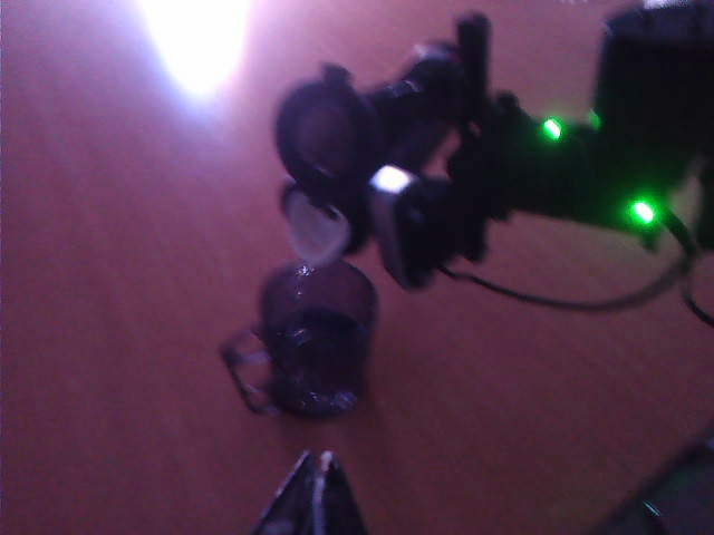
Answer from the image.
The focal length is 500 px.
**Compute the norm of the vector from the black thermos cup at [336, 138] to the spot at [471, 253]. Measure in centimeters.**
About 11 centimetres, straight-line.

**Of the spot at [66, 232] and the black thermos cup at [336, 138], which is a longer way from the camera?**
The spot at [66, 232] sits farther back.

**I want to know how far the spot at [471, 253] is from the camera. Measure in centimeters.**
Estimated at 31 centimetres.

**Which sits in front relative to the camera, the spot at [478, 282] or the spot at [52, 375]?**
the spot at [52, 375]

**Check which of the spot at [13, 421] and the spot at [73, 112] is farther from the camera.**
Farther: the spot at [73, 112]

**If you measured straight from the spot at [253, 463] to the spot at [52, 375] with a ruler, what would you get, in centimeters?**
Around 17 centimetres.

